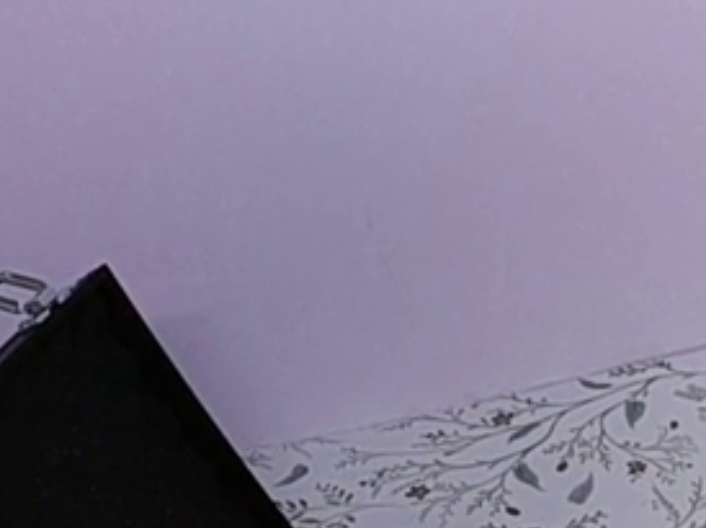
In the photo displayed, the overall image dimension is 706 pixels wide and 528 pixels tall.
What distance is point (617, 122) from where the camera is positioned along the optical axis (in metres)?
0.563

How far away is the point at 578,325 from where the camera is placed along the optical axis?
622 millimetres

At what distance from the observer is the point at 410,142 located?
0.554m

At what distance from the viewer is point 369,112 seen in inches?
21.42

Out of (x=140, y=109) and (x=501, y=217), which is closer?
(x=140, y=109)

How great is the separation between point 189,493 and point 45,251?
0.758 feet

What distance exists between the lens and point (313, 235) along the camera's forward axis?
57.2cm

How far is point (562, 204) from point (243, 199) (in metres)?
0.213

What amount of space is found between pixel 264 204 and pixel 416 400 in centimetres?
18.4

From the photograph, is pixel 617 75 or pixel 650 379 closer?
pixel 617 75

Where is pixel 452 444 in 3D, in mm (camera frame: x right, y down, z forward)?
(67, 124, 594)

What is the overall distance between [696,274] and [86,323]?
442 millimetres

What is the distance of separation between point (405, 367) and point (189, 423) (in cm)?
23.7

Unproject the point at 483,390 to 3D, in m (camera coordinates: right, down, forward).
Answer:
(0.095, 0.093, 0.634)

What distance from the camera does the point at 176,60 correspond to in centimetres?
51.9

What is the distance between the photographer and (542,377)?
63.5 centimetres

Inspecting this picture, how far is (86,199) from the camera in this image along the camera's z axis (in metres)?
0.545

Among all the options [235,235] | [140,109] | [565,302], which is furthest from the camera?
[565,302]

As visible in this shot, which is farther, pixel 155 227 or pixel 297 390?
pixel 297 390

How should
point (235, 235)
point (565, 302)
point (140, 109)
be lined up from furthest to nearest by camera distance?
1. point (565, 302)
2. point (235, 235)
3. point (140, 109)

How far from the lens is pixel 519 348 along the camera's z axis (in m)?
0.624

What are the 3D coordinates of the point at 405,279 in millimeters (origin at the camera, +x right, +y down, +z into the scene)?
(36, 10, 592)

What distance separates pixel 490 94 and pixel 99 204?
0.259 metres
